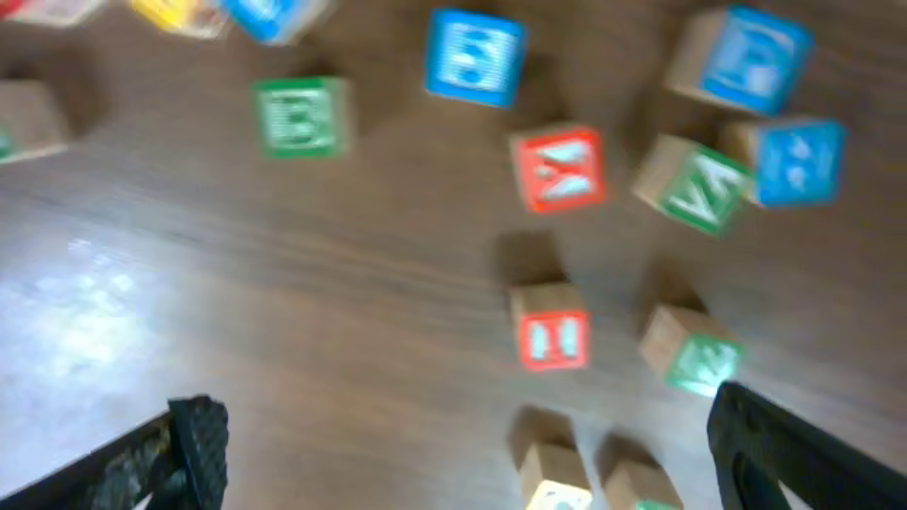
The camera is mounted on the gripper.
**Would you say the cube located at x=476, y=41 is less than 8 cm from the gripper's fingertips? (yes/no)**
No

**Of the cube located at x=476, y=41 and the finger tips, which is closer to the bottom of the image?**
The finger tips

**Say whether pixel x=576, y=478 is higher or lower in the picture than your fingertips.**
Lower

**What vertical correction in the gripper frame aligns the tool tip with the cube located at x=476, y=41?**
6.9 cm up

